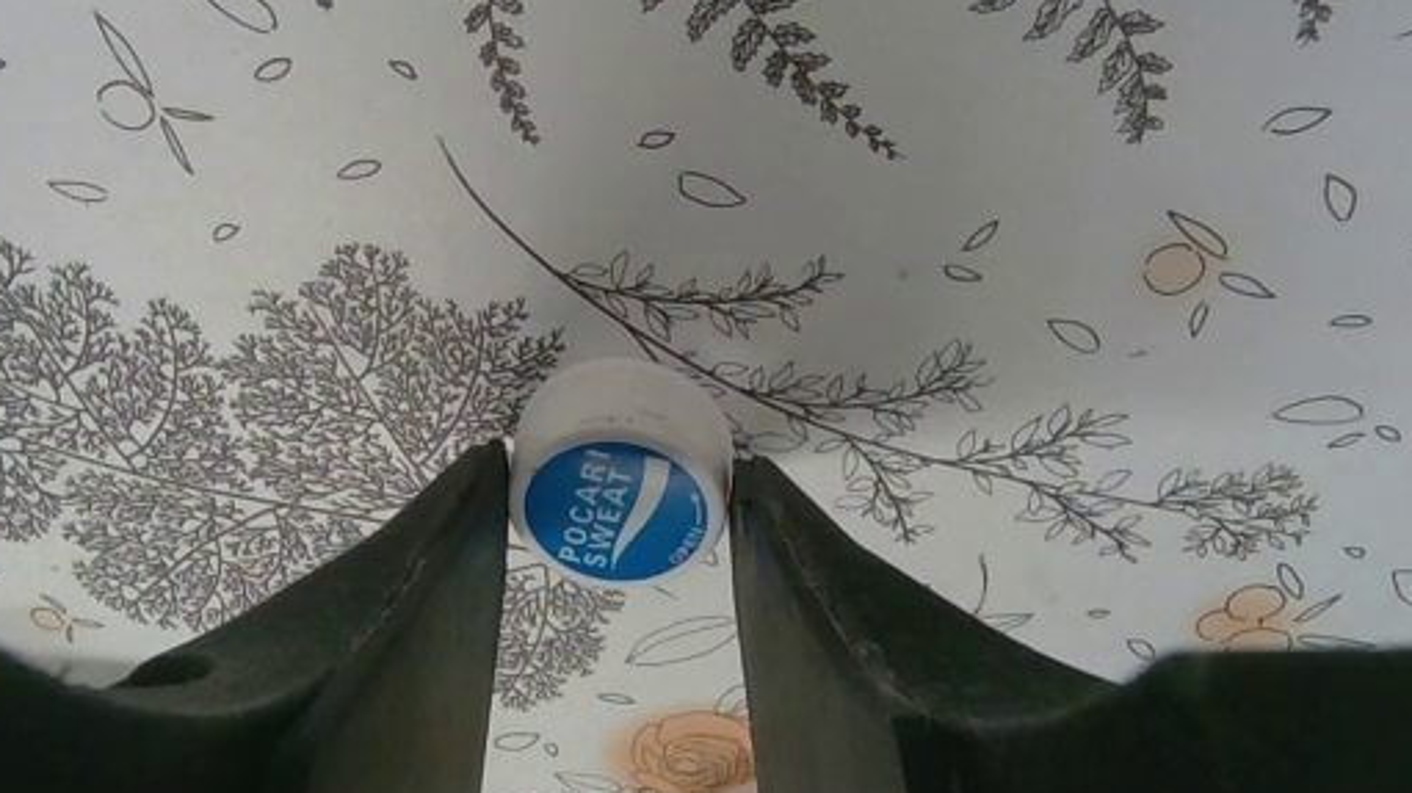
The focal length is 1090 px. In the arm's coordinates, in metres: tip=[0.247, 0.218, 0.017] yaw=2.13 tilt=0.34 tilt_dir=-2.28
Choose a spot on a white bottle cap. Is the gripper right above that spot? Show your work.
White bottle cap: pixel (620, 446)
Spot straight below the gripper: (617, 478)
Offset right in the image: about 0.002 m
Offset up in the image: about 0.014 m
Image right, in the arm's axes = (cos(yaw), sin(yaw)) = (cos(2.13), sin(2.13)) = (-0.531, 0.848)
Image up, in the arm's axes = (-sin(yaw), cos(yaw)) = (-0.848, -0.531)
Move = offset right * image right + offset up * image up = 0.002 * (-0.531, 0.848) + 0.014 * (-0.848, -0.531) = (-0.013, -0.006) m
Target = tip + move = (0.247, 0.218) + (-0.013, -0.006) = (0.234, 0.212) m
Distance to move = sqrt((-0.013)^2 + (-0.006)^2) = 0.014 m
Lined up (within 0.02 m)? 0.014 < 0.02, so yes
